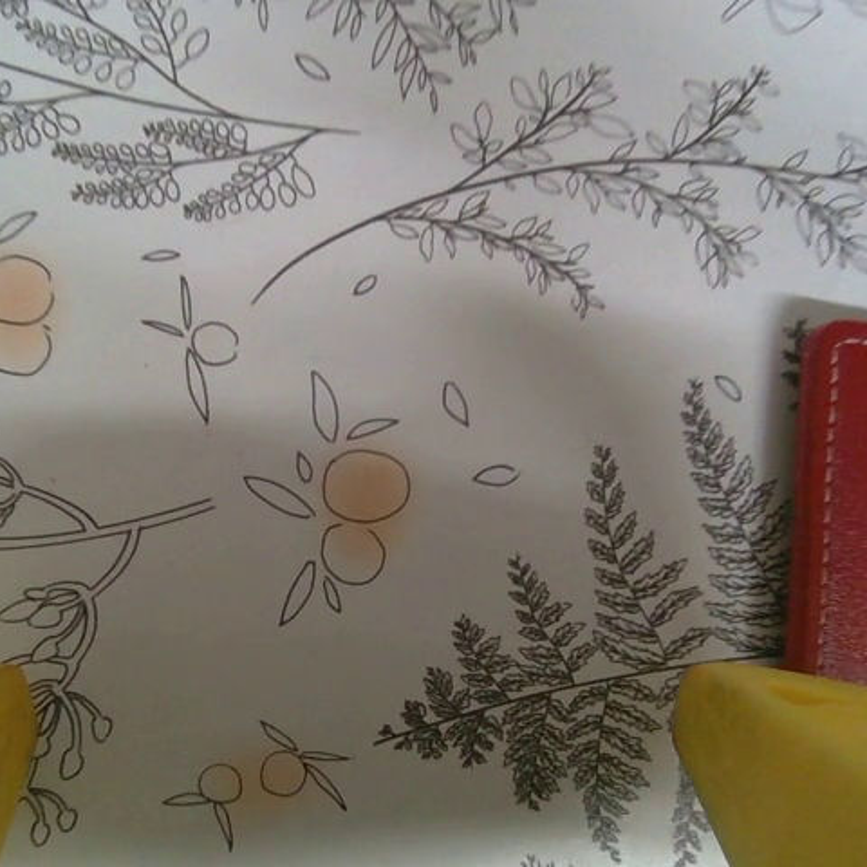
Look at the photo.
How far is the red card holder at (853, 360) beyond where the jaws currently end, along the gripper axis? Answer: 3.0 centimeters
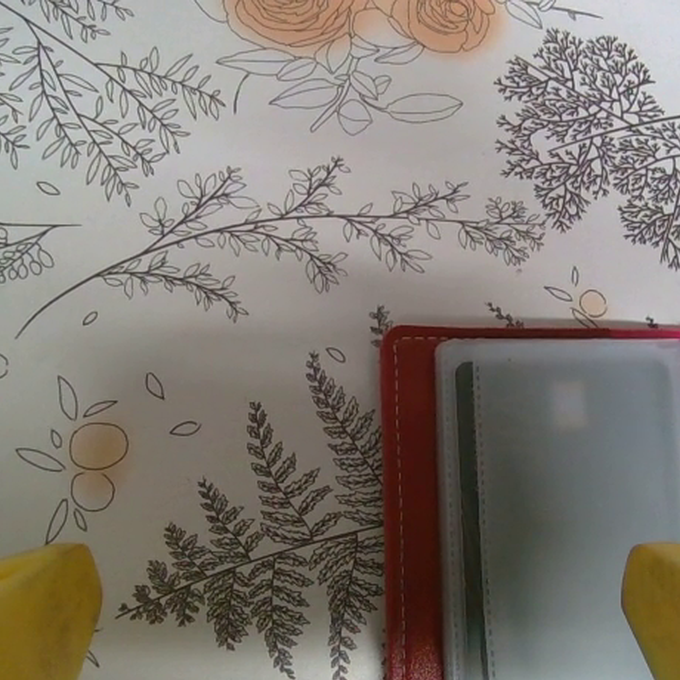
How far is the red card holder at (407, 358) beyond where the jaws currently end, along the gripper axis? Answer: 5.2 centimeters
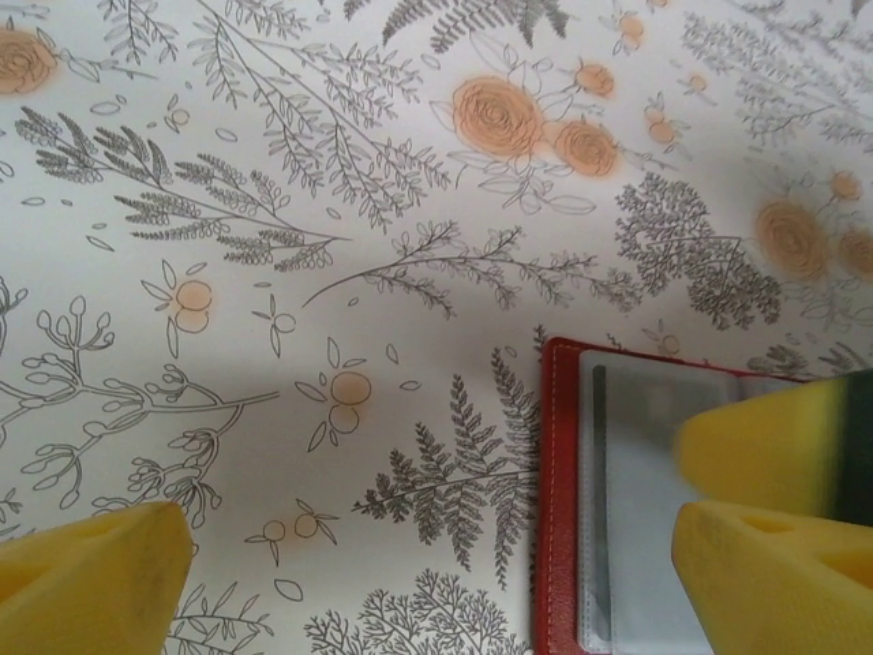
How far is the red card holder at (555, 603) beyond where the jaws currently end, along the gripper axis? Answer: 4.0 centimeters
